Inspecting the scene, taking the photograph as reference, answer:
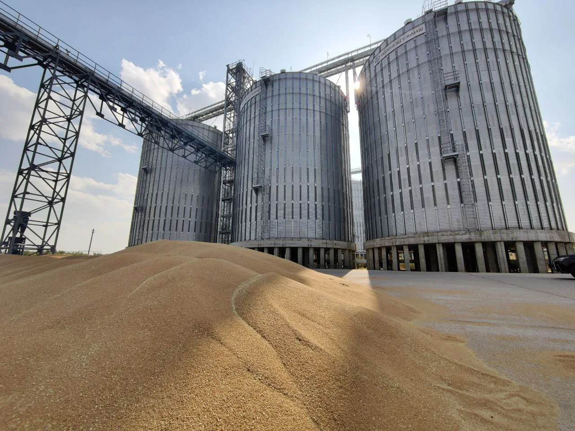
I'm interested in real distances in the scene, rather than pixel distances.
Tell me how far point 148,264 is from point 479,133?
26.0 meters

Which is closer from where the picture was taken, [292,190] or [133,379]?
[133,379]

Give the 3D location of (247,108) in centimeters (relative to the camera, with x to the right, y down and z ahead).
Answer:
(-601, -1600, 3391)

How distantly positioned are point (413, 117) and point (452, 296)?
2094cm

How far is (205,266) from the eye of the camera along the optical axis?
16.8ft

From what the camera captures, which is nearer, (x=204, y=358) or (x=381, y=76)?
(x=204, y=358)

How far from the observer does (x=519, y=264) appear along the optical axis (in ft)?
54.7

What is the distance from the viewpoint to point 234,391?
1999 millimetres

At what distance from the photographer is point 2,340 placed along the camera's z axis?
106 inches

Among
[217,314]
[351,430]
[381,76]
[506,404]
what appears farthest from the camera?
[381,76]

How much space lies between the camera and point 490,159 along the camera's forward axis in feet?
62.7

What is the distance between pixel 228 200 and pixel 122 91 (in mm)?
17432

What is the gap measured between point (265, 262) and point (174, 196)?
33192 millimetres

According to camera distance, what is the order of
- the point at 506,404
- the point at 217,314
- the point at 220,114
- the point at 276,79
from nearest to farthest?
the point at 506,404 < the point at 217,314 < the point at 276,79 < the point at 220,114

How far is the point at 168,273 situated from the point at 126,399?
113 inches

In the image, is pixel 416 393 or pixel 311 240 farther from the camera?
pixel 311 240

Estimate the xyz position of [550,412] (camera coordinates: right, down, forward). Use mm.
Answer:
(2354, 1766, 2035)

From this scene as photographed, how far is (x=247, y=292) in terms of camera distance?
4062 millimetres

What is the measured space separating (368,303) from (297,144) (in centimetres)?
2678

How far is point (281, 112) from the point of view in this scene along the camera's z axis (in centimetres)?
3077

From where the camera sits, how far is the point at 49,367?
2262mm

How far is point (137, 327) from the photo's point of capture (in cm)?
291

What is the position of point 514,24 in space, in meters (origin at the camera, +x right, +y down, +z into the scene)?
(22.20, -18.77, 22.23)
